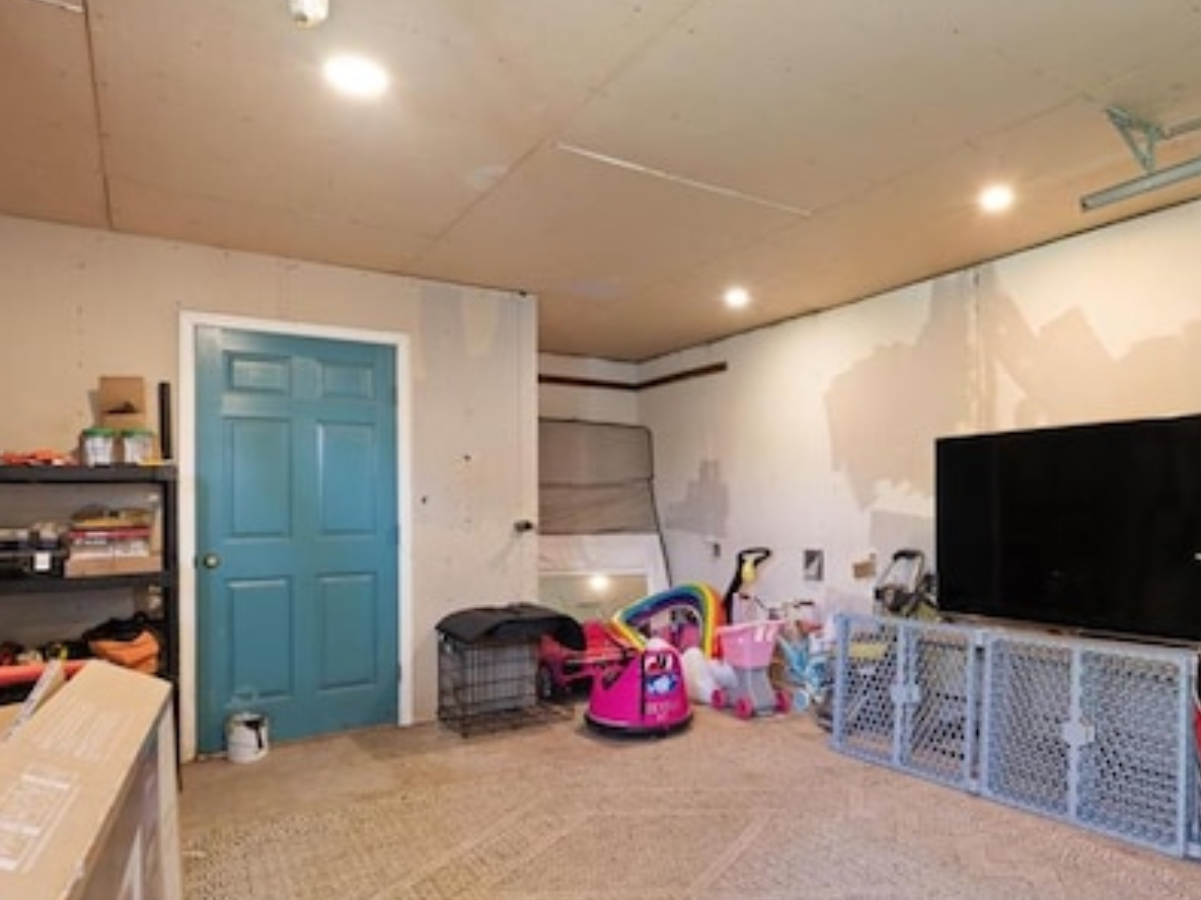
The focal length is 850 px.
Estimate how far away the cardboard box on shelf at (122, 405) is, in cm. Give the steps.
Edges: (92, 400), (149, 400)
Real size ≈ 25.9 cm
Apparent size = 149 - 92 = 57 px
Depth = focal length · real size / apparent size = 850 · 25.9 / 57 = 386.2 cm
